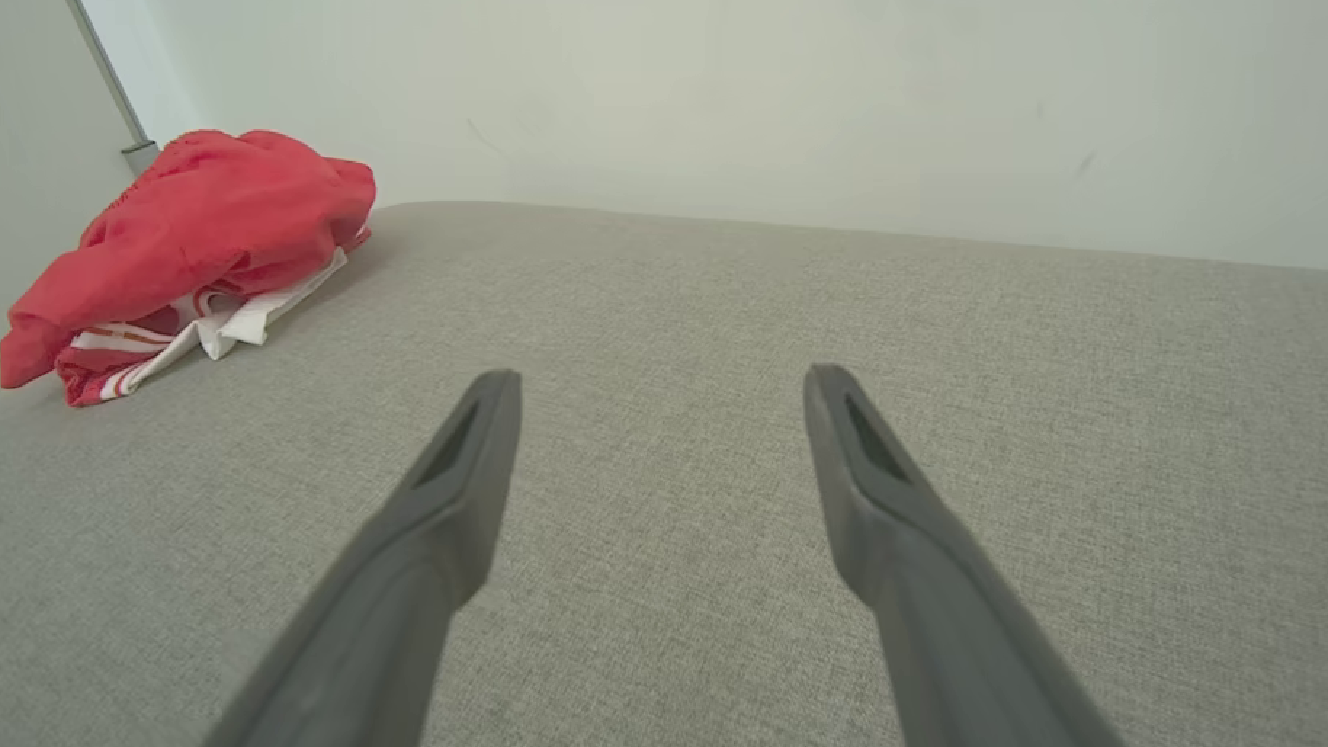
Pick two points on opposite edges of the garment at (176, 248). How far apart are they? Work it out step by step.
Real span ≈ 21.0 cm
Edge pixels: (0, 357), (325, 157)
Apparent span = sqrt((325 - 0)^2 + (357 - 157)^2) = 382 px
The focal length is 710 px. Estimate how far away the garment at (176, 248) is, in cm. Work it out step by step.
Distance = focal length * real span / apparent span = 710 * 21.0 / 382 = 39.0 cm
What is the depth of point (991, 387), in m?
0.273
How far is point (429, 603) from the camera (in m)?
0.076
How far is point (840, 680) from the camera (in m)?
0.186
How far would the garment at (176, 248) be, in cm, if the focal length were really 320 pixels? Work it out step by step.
Distance = focal length * real span / apparent span = 320 * 21.0 / 382 = 17.6 cm
